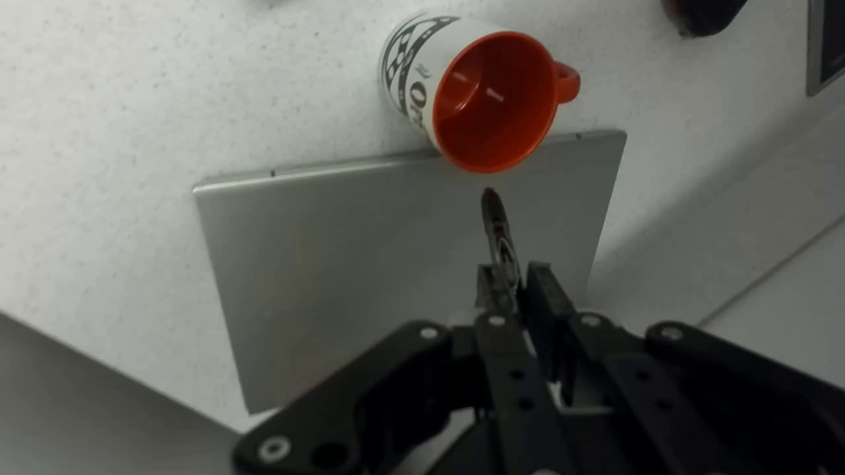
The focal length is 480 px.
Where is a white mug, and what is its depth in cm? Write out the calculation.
Location: (478, 95)
Edges: (401, 25), (542, 140)
Size in the image = √((542 − 401)² + (140 − 25)²) = 182 px
True size ≈ 11.8 cm
Distance from the camera = focal length × true size ÷ size in the image = 480 × 11.8 ÷ 182 = 31.1 cm
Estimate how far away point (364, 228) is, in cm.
37.7
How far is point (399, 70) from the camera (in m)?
0.301
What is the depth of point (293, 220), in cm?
34.9
